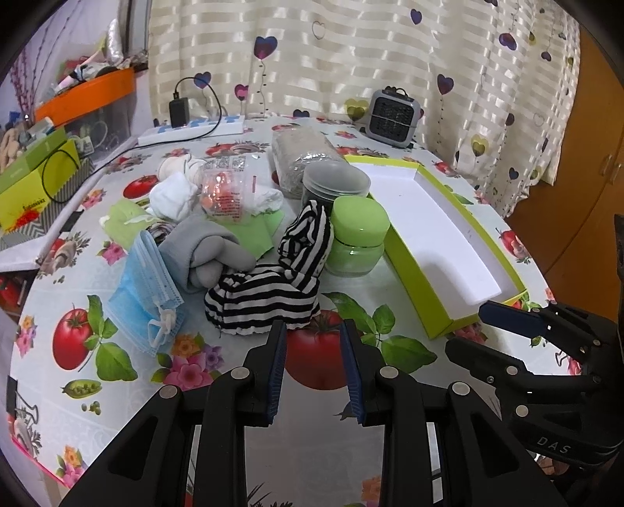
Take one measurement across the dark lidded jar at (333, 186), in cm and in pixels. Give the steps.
Physical span ≈ 6.5 cm
Opposite edges: (302, 186), (369, 188)
Span in the image = √((369 − 302)² + (188 − 186)²) = 67 px
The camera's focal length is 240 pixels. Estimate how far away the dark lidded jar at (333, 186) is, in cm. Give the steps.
Depth = focal length × physical span / span in the image = 240 × 6.5 / 67 = 23.3 cm
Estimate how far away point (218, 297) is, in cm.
17.0
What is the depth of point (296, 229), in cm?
20.2
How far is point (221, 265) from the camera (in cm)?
18.1
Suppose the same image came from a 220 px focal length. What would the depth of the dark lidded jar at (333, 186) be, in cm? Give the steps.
Depth = focal length × physical span / span in the image = 220 × 6.5 / 67 = 21.3 cm
